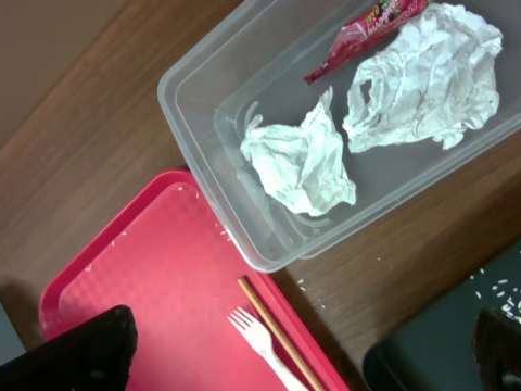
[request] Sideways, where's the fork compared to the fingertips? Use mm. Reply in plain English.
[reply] 57 millimeters left, roughly.
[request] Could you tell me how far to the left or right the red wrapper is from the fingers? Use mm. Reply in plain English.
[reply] 52 millimeters right or so.
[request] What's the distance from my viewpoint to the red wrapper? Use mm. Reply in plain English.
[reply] The depth is 316 millimeters.
